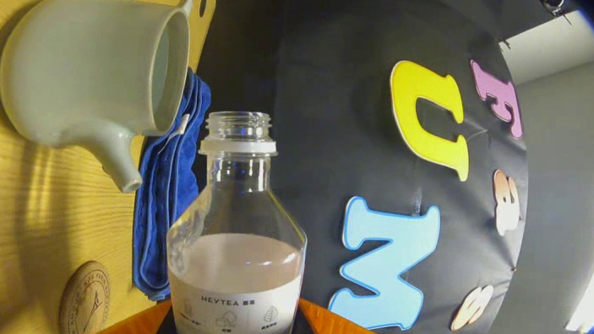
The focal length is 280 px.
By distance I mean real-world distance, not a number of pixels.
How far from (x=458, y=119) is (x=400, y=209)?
0.375 m

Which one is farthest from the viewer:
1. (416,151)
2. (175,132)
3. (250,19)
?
(416,151)

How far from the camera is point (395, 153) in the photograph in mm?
590

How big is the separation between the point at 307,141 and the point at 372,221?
0.224 meters

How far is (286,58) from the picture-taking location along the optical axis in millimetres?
537

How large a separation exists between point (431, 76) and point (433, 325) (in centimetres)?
76.4

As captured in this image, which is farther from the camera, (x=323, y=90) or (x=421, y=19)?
(x=421, y=19)

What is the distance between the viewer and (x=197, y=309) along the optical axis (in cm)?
8.5

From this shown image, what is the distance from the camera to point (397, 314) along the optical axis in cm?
52.9

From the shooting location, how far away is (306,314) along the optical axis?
0.115 metres

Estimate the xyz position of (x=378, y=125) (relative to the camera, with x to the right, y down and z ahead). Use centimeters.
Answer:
(18.8, -10.6, 59.0)

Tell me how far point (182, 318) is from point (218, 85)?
517mm

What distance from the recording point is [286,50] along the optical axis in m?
0.531

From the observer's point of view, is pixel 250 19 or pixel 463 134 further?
pixel 463 134

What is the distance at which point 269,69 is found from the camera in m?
0.536

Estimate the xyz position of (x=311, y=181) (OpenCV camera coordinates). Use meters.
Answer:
(0.028, 0.031, 0.518)

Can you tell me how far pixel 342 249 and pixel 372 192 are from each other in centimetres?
14.5

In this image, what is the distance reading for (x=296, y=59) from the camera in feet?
1.776

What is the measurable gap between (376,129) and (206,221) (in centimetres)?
54.6

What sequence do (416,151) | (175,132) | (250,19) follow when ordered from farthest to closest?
(416,151) → (250,19) → (175,132)

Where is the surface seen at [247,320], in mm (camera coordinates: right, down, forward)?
(-16, 66, 87)

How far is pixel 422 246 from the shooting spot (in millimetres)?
572

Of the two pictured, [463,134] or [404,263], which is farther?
[463,134]
